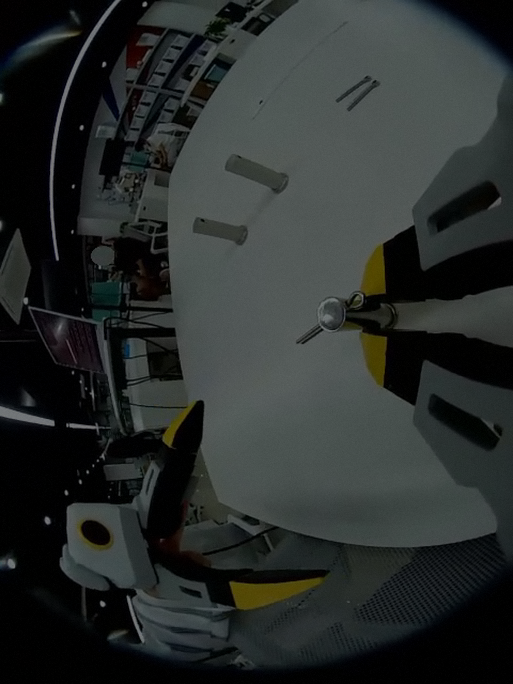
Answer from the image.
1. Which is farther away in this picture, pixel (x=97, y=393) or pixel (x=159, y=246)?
pixel (x=97, y=393)
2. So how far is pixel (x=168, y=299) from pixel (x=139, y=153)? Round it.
around 2.6 meters
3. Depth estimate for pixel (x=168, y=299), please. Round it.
around 2.1 meters
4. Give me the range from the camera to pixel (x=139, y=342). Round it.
around 1.8 meters
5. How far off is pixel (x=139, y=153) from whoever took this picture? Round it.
around 2.4 meters
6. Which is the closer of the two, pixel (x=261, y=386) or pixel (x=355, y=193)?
pixel (x=355, y=193)
